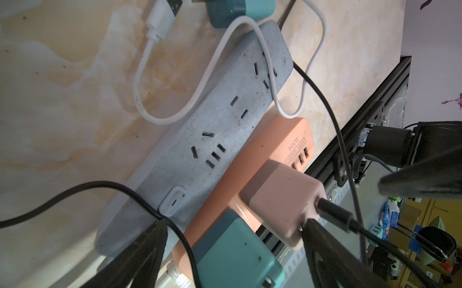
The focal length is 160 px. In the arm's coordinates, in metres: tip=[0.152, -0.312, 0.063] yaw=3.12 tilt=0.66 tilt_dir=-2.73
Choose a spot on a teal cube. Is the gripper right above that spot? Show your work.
Teal cube: at (237, 249)
Where the gripper would land: (209, 206)
Error right in the image ≈ 0.000 m
Error up in the image ≈ -0.008 m
Image right, in the arm's axes = (cos(yaw), sin(yaw)) = (cos(3.12), sin(3.12)) = (-1.000, 0.022)
Image up, in the arm's axes = (-sin(yaw), cos(yaw)) = (-0.022, -1.000)
Move = error right × image right + error up × image up = 0.000 × (-1.000, 0.022) + (-0.008) × (-0.022, -1.000) = (0.000, 0.008) m
New position = tip + move = (0.152, -0.312) + (0.000, 0.008) = (0.152, -0.304) m
Distance to move = √(0.000² + 0.008²) = 0.008 m
Lined up (within 0.02 m)? 0.008 < 0.02, so yes
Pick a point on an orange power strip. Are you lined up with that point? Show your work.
Orange power strip: at (279, 149)
Where the gripper would land: (209, 206)
Error right in the image ≈ 0.066 m
Error up in the image ≈ 0.031 m
Image right, in the arm's axes = (cos(yaw), sin(yaw)) = (cos(3.12), sin(3.12)) = (-1.000, 0.022)
Image up, in the arm's axes = (-sin(yaw), cos(yaw)) = (-0.022, -1.000)
Move = error right × image right + error up × image up = 0.066 × (-1.000, 0.022) + 0.031 × (-0.022, -1.000) = (-0.067, -0.030) m
New position = tip + move = (0.152, -0.312) + (-0.067, -0.030) = (0.085, -0.342) m
Distance to move = √((-0.067)² + (-0.030)²) = 0.073 m
Lined up (within 0.02 m)? 0.073 ≥ 0.02, so no
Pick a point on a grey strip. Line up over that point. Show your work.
Grey strip: at (225, 125)
Where the gripper would land: (209, 206)
Error right in the image ≈ 0.011 m
Error up in the image ≈ 0.055 m
Image right, in the arm's axes = (cos(yaw), sin(yaw)) = (cos(3.12), sin(3.12)) = (-1.000, 0.022)
Image up, in the arm's axes = (-sin(yaw), cos(yaw)) = (-0.022, -1.000)
Move = error right × image right + error up × image up = 0.011 × (-1.000, 0.022) + 0.055 × (-0.022, -1.000) = (-0.012, -0.055) m
New position = tip + move = (0.152, -0.312) + (-0.012, -0.055) = (0.140, -0.367) m
Distance to move = √((-0.012)² + (-0.055)²) = 0.056 m
Already lined up (within 0.02 m)? 0.056 ≥ 0.02, so no
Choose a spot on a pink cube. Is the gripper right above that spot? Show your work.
Pink cube: at (282, 199)
Where the gripper would land: (209, 206)
Error right in the image ≈ 0.033 m
Error up in the image ≈ 0.012 m
Image right, in the arm's axes = (cos(yaw), sin(yaw)) = (cos(3.12), sin(3.12)) = (-1.000, 0.022)
Image up, in the arm's axes = (-sin(yaw), cos(yaw)) = (-0.022, -1.000)
Move = error right × image right + error up × image up = 0.033 × (-1.000, 0.022) + 0.012 × (-0.022, -1.000) = (-0.033, -0.011) m
New position = tip + move = (0.152, -0.312) + (-0.033, -0.011) = (0.119, -0.323) m
Distance to move = √((-0.033)² + (-0.011)²) = 0.035 m
Lined up (within 0.02 m)? 0.035 ≥ 0.02, so no
